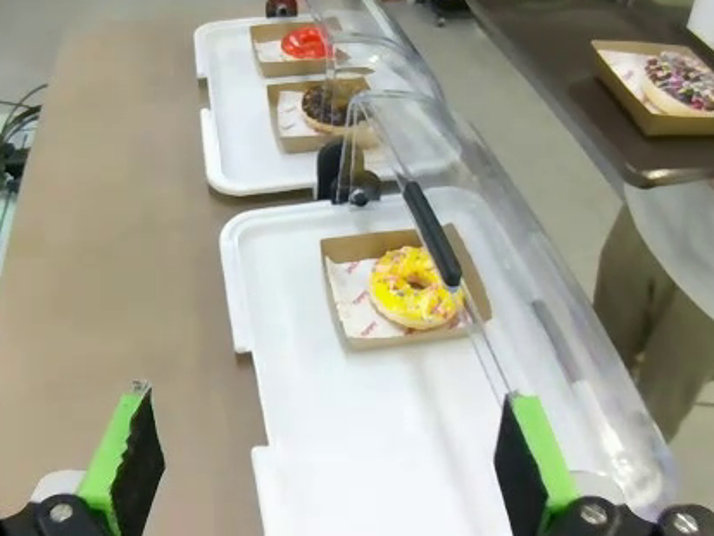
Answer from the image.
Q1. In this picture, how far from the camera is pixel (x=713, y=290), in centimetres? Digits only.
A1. 74.7

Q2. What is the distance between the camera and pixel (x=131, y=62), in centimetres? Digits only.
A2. 93.7

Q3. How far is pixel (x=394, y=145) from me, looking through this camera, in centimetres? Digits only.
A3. 52.0

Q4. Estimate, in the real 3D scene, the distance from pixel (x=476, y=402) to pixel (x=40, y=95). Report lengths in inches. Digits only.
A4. 96.5

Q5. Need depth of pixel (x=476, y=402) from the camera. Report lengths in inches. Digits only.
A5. 21.7

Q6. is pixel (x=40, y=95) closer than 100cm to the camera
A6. nope

